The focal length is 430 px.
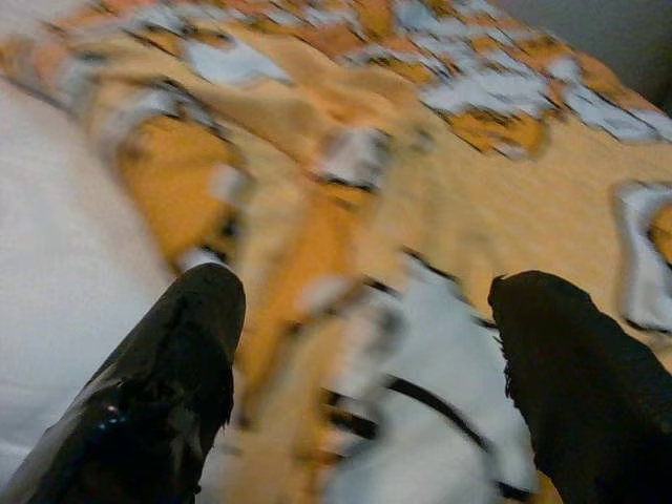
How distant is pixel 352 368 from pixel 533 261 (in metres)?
0.189

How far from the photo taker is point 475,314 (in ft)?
0.782

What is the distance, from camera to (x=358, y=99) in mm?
377

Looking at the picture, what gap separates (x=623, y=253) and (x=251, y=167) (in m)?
0.293

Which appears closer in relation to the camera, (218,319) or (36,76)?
(218,319)

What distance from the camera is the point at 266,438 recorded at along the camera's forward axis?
206 mm

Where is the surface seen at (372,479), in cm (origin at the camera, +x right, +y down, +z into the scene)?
(1.5, 9.2, 17.1)

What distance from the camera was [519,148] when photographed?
0.441 metres

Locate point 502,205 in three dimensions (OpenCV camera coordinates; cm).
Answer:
(14.3, -3.8, 36.4)

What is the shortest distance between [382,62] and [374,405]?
553 mm

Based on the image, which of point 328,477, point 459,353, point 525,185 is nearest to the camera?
point 328,477

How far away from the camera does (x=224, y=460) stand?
224mm

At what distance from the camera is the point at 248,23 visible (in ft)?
2.256

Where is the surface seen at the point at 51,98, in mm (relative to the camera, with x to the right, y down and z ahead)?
(-290, -156, 437)

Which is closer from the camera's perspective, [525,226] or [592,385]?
[592,385]

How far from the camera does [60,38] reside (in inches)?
16.05

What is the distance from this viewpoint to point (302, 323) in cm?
22.0

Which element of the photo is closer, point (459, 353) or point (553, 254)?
point (459, 353)

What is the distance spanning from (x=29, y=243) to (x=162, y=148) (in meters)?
0.116

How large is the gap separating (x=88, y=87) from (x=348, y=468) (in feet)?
1.148

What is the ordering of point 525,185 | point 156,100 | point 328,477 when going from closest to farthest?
1. point 328,477
2. point 156,100
3. point 525,185

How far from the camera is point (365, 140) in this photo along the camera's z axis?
0.298 meters

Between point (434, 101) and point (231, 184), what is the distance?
326 mm
